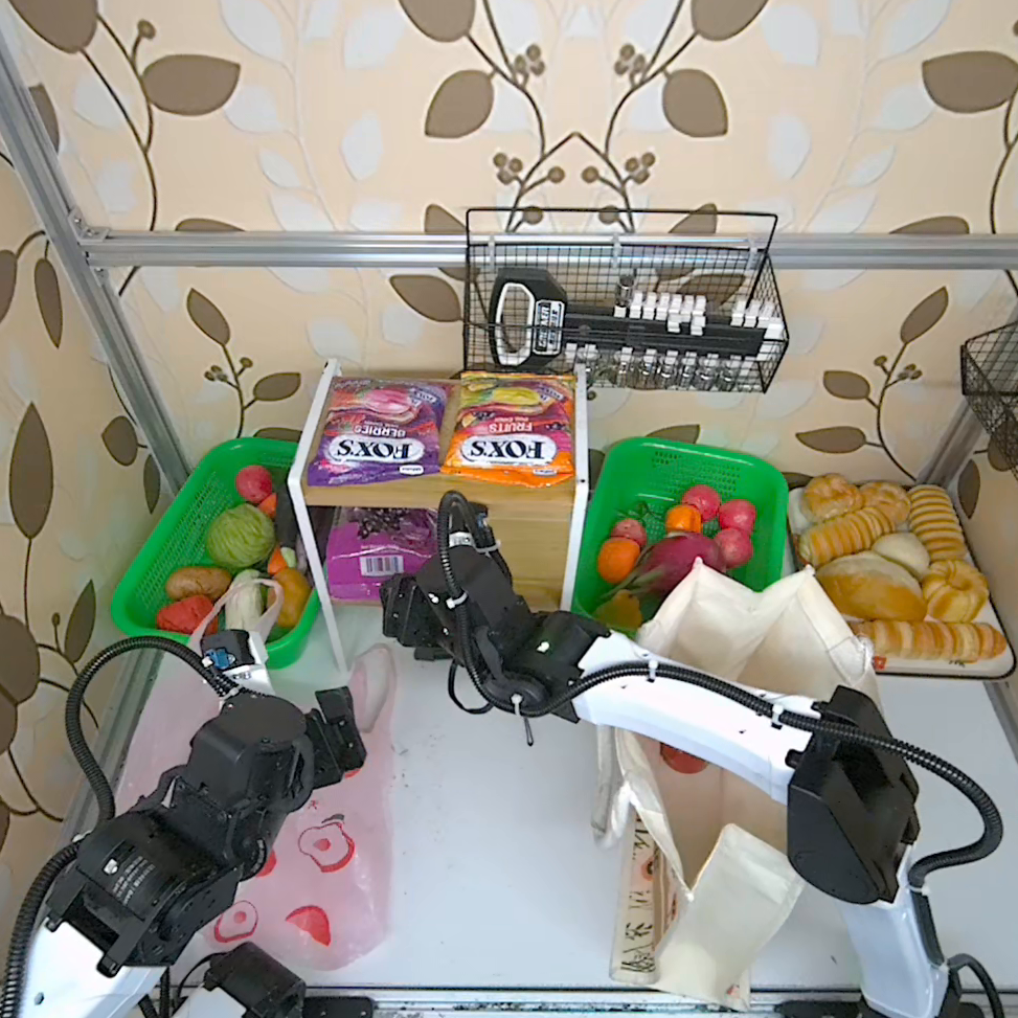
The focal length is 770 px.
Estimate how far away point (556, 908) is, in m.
0.836
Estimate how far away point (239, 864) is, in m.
0.490
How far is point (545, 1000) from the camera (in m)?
0.778
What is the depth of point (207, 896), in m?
0.466
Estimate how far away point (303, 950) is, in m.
0.804
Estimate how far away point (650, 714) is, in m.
0.572
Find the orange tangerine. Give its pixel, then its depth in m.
(619, 555), 1.075 m
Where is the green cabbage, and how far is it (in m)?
(242, 537), 1.058 m
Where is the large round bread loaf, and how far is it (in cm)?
(867, 583), 104.4 cm
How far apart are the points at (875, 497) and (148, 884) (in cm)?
108.8
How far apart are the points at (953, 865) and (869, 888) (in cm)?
6.5
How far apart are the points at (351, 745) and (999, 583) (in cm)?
95.0
